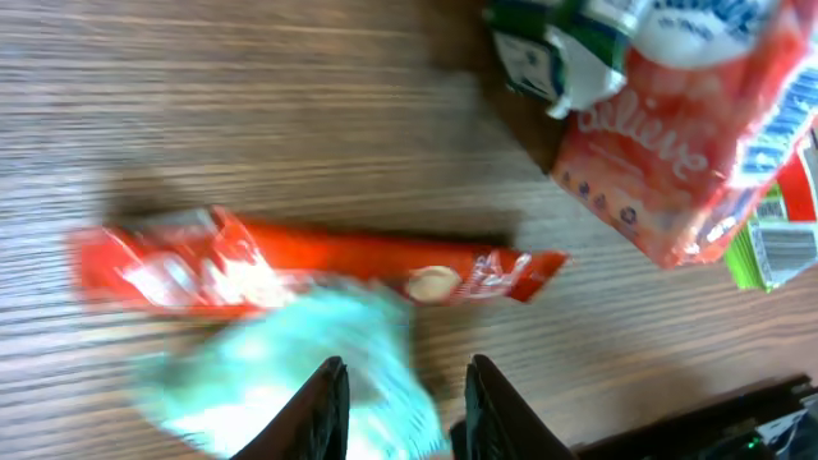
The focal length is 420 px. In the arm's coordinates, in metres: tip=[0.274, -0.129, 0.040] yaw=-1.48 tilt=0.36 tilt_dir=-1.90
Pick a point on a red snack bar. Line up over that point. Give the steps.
Red snack bar: pixel (320, 268)
Spot straight below the gripper: (359, 257)
Error right in the picture ≈ -0.012 m
Error up in the picture ≈ -0.003 m
Picture right, in the arm's axes = (cos(yaw), sin(yaw)) = (cos(-1.48), sin(-1.48)) = (0.091, -0.996)
Picture up, in the arm's axes = (-sin(yaw), cos(yaw)) = (0.996, 0.091)
Move = error right * picture right + error up * picture up = -0.012 * (0.091, -0.996) + (-0.003) * (0.996, 0.091) = (-0.004, 0.012) m
Goal = tip + move = (0.274, -0.129) + (-0.004, 0.012) = (0.270, -0.117) m
Length of the move = sqrt((-0.004)^2 + 0.012^2) = 0.013 m
Lined up before moving (within 0.02 m)? 0.013 < 0.02, so yes
